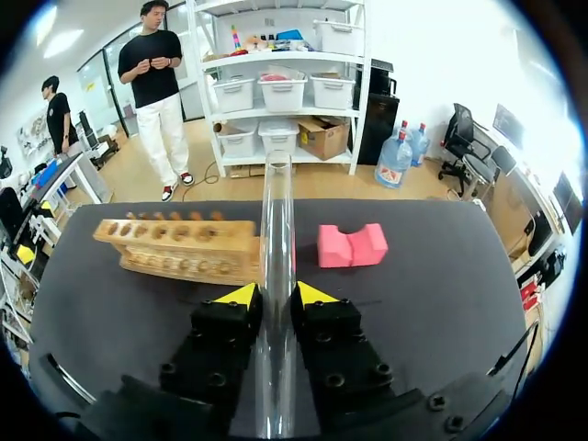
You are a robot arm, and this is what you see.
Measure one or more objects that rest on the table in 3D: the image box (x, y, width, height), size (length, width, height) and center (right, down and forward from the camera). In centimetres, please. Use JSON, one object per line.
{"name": "pink foam block", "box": [318, 223, 70, 44], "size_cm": [8.7, 4.2, 4.0], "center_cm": [7.2, 3.7, 24.4]}

